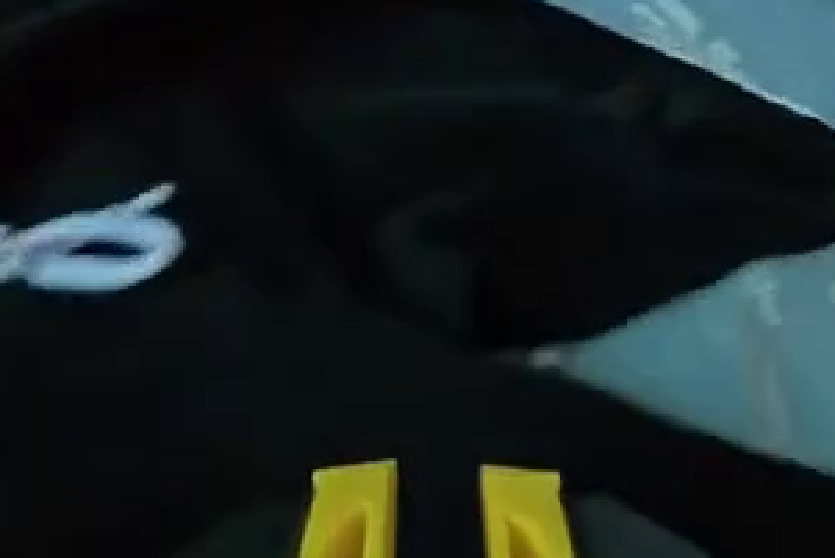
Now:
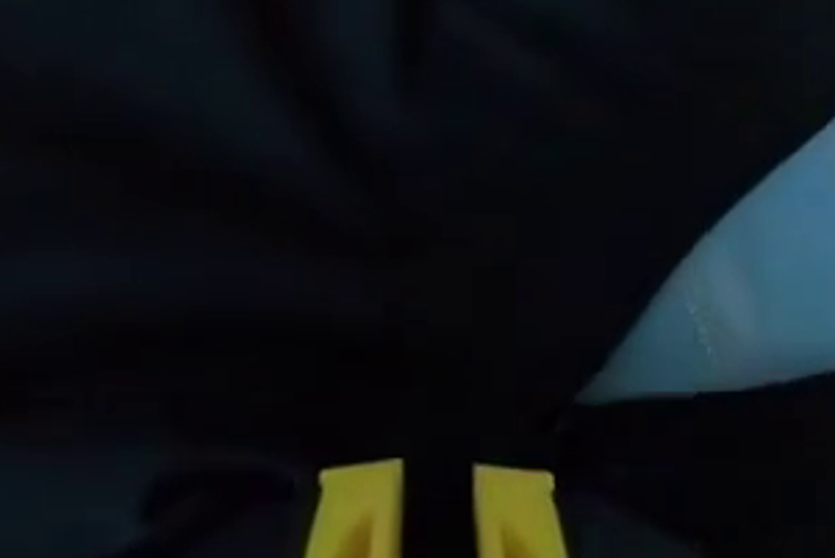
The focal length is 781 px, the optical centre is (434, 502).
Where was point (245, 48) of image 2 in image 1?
[532, 151]
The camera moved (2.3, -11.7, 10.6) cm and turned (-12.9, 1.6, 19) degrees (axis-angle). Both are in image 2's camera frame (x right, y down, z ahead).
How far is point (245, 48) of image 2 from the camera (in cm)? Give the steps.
In image 1: (532, 151)
Lens distortion: too large to triangulate
Estimated depth ≈ 20.4 cm
